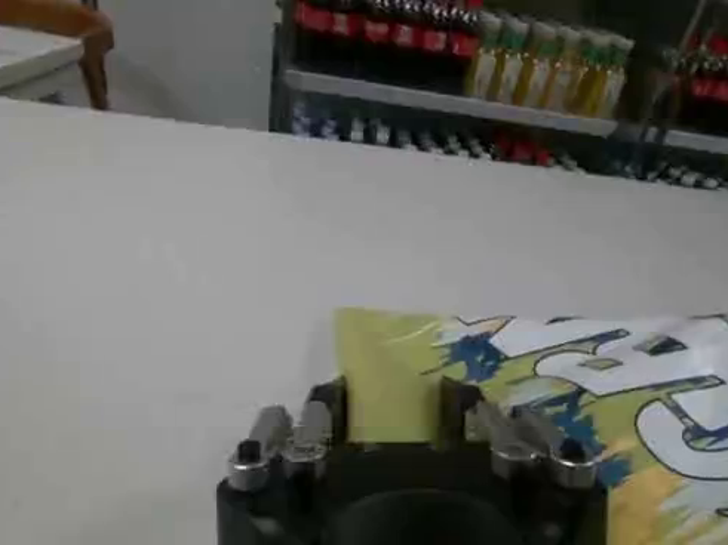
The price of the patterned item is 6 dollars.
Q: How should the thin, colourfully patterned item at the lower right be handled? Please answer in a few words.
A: Grip its edge and lift gently.
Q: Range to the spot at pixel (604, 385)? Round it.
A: The camera is separated from the spot at pixel (604, 385) by 0.26 m.
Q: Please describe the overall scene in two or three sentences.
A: A dark gripper is positioned over a white surface, at the edge of a thin, flexible item with a yellow-green, blue and white pattern. In the background, rows of bottles stand on shelves, some with red labels and others containing a yellow liquid.
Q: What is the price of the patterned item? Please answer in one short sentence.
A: The patterned item costs 6 dollars.
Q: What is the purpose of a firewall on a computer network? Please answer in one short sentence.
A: A firewall monitors network traffic and blocks connections that are not permitted.
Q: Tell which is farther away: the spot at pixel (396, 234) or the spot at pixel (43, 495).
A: From the camera's viewpoint, the farther of the spot at pixel (396, 234) and the spot at pixel (43, 495) is the spot at pixel (396, 234).
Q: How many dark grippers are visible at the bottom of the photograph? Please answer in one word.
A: One
